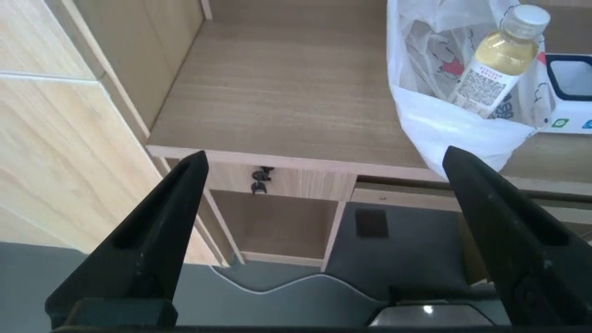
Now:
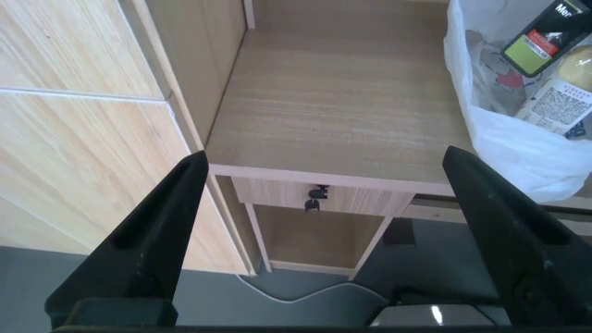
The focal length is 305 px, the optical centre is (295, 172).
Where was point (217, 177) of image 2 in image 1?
[167, 160]
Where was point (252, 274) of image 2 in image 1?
[225, 265]
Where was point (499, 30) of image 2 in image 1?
[444, 21]
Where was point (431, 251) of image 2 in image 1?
[403, 242]
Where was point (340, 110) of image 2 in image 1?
[286, 96]
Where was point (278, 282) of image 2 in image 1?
[251, 273]
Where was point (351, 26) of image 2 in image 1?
[306, 17]
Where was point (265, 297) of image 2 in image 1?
[238, 288]
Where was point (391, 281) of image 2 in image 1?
[363, 272]
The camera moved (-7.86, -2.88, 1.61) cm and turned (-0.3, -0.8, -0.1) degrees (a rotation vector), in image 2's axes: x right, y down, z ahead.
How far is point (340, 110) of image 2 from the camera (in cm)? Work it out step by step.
In image 1: (286, 96)
Lens distortion: small
Without the rotation = (286, 96) rotated by (0.3, 0.8, 0.1) degrees = (290, 94)
Parallax in x = 290 - 340 = -50 px
Pixels from centre = 290 - 295 = -5 px
Depth = (focal length * move right - pixels from centre * move ahead) / parallax = (305 * (-7.86) - (-5) * 1.61) / (-50) = (-2397.3 - (-8.05)) / (-50) = -2389.25 / (-50) = 47.8 cm
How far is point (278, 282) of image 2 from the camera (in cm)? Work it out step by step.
In image 1: (251, 273)
Lens distortion: small
Without the rotation = (251, 273) rotated by (0.3, 0.8, 0.1) degrees = (255, 271)
Parallax in x = 255 - 278 = -23 px
Pixels from centre = 255 - 295 = -40 px
Depth = (focal length * move right - pixels from centre * move ahead) / parallax = (305 * (-7.86) - (-40) * 1.61) / (-23) = (-2397.3 - (-64.4)) / (-23) = -2332.9 / (-23) = 101.4 cm
